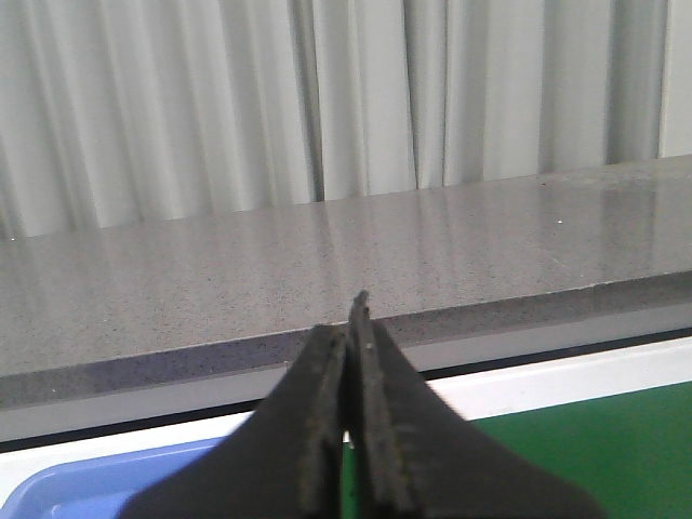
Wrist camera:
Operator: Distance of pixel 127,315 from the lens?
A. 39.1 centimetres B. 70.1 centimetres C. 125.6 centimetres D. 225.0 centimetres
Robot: B
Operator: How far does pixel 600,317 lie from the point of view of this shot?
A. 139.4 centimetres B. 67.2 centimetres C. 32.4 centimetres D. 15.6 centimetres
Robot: B
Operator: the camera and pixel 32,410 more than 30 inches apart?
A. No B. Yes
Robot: A
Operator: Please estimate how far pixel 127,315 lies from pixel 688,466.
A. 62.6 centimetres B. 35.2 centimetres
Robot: A
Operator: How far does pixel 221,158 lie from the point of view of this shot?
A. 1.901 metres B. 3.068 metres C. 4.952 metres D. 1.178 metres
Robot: D
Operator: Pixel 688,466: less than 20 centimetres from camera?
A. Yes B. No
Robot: B
